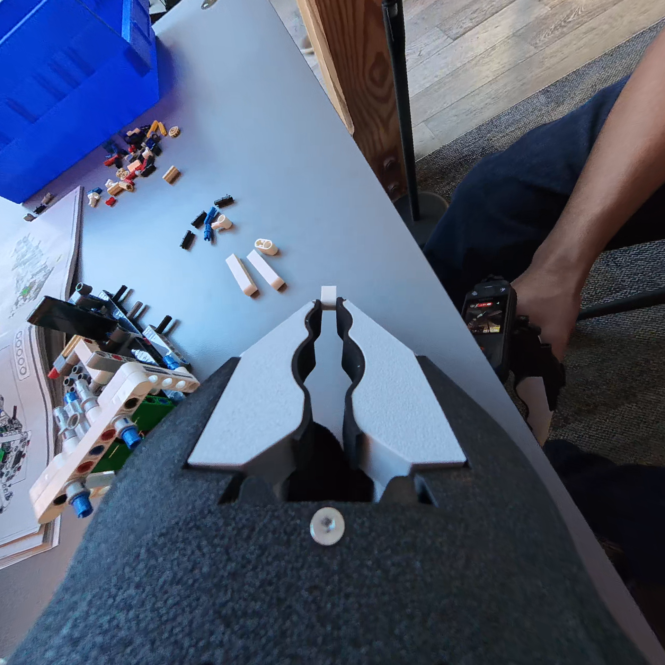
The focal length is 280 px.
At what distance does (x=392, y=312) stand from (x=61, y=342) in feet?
0.951

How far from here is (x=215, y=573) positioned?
0.044 m

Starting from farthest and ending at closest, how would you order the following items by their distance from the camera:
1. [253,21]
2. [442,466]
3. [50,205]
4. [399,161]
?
[399,161], [50,205], [253,21], [442,466]

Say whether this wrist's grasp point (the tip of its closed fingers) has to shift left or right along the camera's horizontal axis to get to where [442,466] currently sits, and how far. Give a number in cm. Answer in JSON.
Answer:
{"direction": "right", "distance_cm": 2.5}

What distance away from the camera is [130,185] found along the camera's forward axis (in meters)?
0.298

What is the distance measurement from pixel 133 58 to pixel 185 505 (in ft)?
1.490

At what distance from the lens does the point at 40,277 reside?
303 millimetres

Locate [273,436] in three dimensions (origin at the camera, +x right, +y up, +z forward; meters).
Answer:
(-0.015, -0.026, 0.069)

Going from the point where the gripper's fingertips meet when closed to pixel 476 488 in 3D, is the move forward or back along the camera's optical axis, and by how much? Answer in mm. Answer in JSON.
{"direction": "back", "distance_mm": 93}

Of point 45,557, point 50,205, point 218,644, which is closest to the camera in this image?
point 218,644

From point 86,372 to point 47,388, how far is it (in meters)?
0.115

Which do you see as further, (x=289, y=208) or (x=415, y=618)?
(x=289, y=208)

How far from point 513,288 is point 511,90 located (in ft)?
4.037

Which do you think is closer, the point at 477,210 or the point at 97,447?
the point at 97,447

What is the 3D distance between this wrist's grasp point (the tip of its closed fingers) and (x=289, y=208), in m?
0.102

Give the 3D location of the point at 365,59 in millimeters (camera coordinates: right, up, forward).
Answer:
(81, 661, 675)

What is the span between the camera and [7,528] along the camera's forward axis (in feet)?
0.676

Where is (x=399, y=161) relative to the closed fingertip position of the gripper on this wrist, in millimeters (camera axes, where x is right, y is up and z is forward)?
(226, 560, 785)

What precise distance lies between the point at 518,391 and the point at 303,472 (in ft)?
0.843

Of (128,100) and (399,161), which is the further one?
(399,161)

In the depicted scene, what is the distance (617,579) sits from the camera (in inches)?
3.81

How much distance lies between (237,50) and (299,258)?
0.306 metres

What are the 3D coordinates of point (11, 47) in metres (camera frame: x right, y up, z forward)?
(-0.309, 0.274, 0.269)

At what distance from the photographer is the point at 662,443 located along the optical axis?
621 mm

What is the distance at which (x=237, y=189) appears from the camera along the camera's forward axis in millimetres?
238

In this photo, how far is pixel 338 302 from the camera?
0.432 feet

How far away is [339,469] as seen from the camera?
0.139 meters
